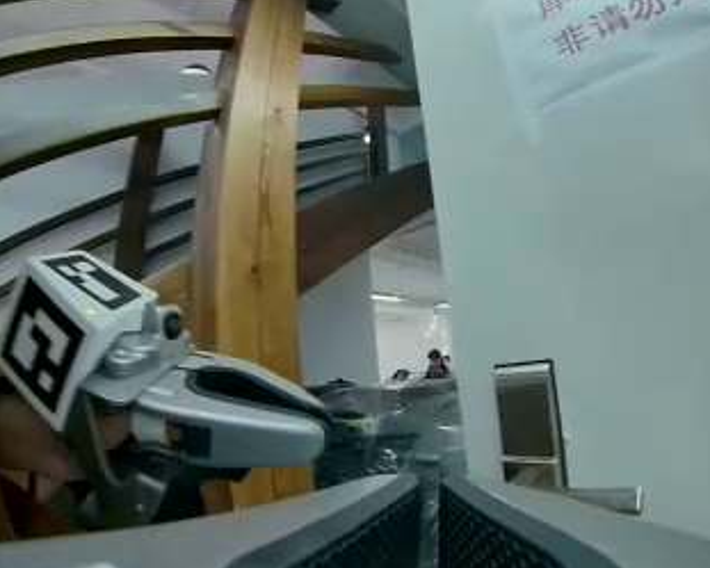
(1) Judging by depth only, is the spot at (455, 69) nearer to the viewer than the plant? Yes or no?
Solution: This photo doesn't show any plant.
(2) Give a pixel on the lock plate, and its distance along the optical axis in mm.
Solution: (528, 411), 305 mm
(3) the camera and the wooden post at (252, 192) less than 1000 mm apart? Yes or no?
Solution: Yes
